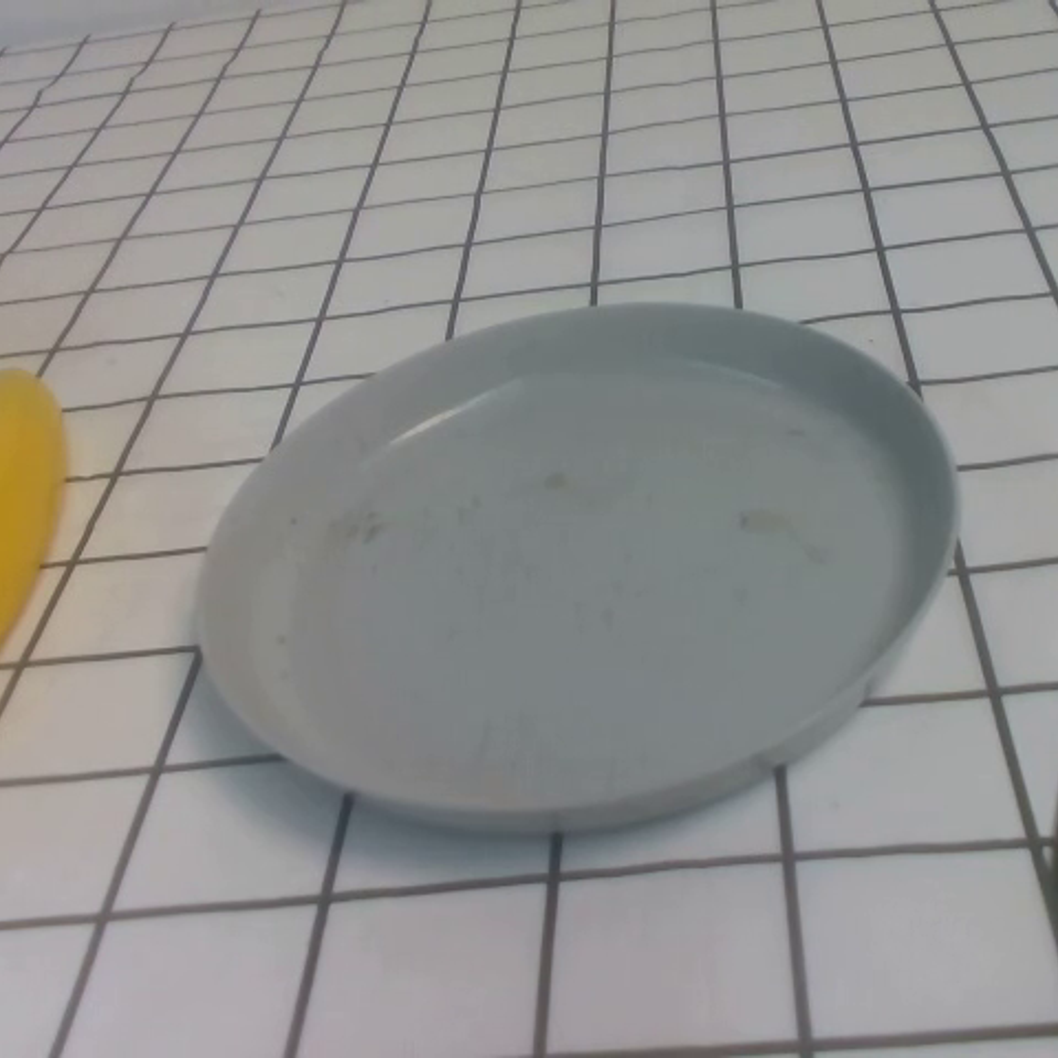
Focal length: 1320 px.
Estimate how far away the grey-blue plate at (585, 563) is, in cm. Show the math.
True size ≈ 18.2 cm
Edges: (206, 568), (944, 568)
Size in the image = 944 - 206 = 738 px
Distance = focal length · true size / size in the image = 1320 · 18.2 / 738 = 32.6 cm
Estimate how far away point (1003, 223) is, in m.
0.45
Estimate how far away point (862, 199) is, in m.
0.47
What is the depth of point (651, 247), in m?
0.46
